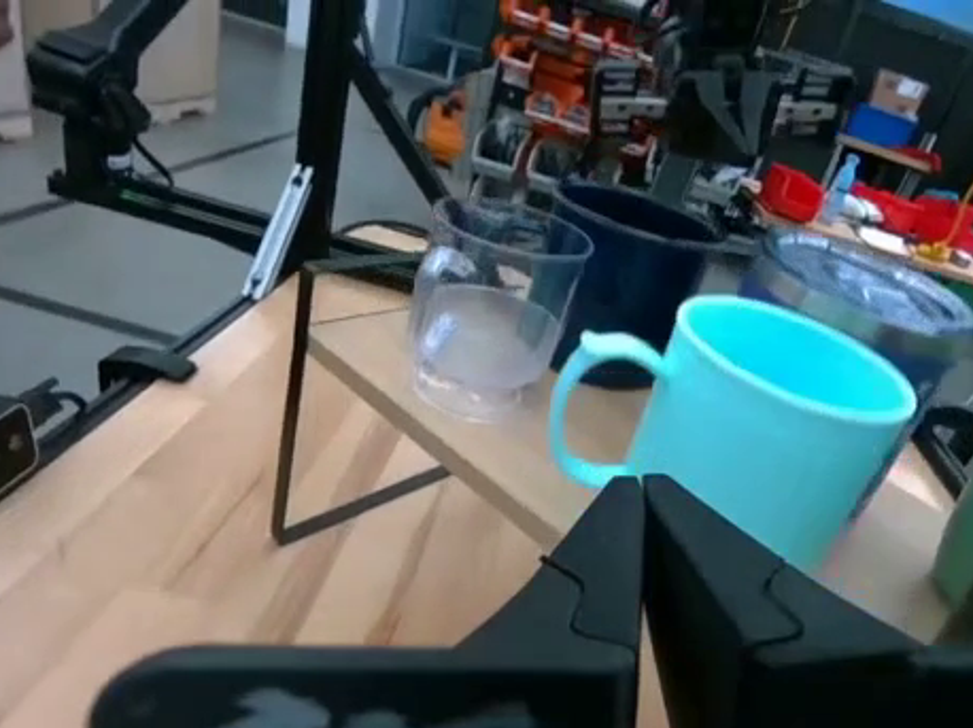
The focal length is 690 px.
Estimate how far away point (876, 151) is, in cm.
440.2
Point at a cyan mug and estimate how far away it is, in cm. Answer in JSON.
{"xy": [780, 425], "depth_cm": 20.8}
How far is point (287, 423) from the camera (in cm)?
37.0
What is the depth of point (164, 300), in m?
2.252
